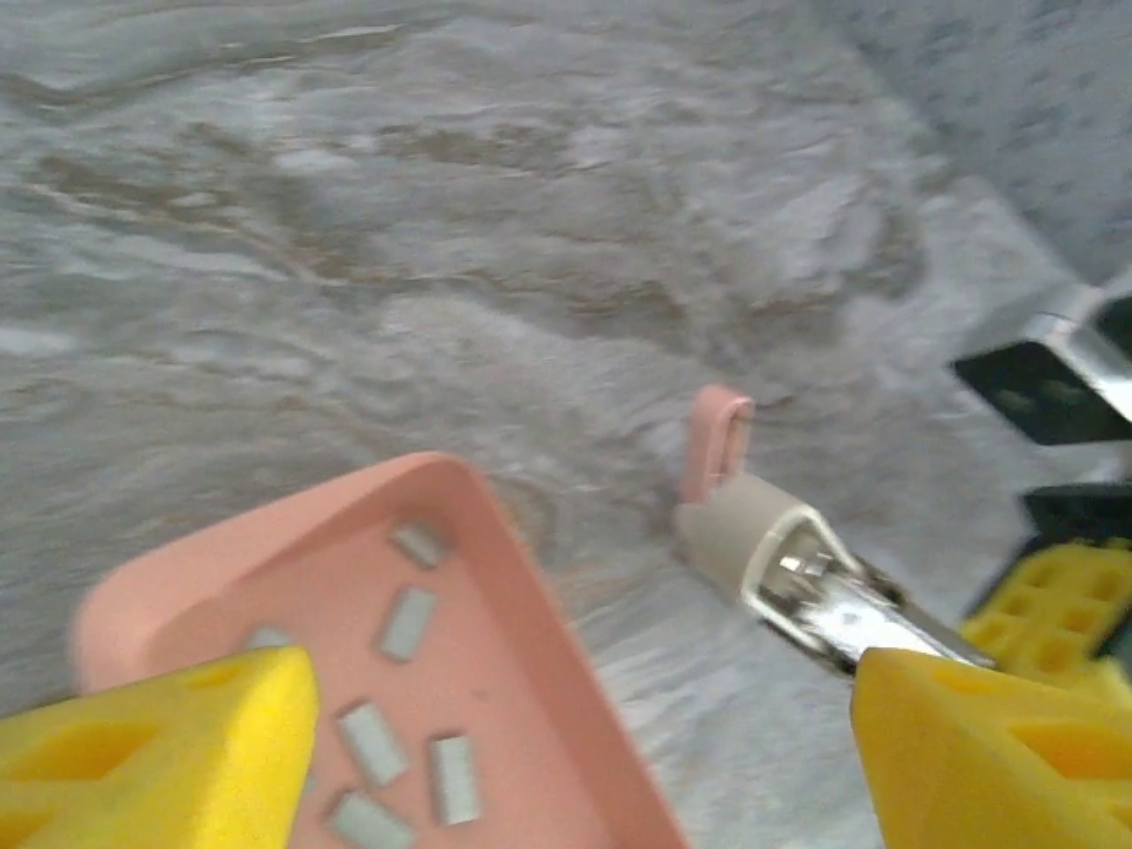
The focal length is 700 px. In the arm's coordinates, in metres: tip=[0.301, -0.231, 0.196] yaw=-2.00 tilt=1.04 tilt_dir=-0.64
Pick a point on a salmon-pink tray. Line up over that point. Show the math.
Salmon-pink tray: at (266, 531)
Spot straight below the gripper: (410, 788)
Error right in the picture: about -0.061 m
Error up in the picture: about 0.073 m
Picture right, in the arm's axes = (cos(yaw), sin(yaw)) = (cos(-2.00), sin(-2.00)) = (-0.416, -0.909)
Picture up, in the arm's axes = (-sin(yaw), cos(yaw)) = (0.909, -0.416)
Move = error right * picture right + error up * picture up = -0.061 * (-0.416, -0.909) + 0.073 * (0.909, -0.416) = (0.092, 0.025) m
New position = tip + move = (0.301, -0.231) + (0.092, 0.025) = (0.393, -0.206) m
Distance to move = sqrt(0.092^2 + 0.025^2) = 0.095 m
Lined up before moving (within 0.02 m)? 0.095 >= 0.02, so no
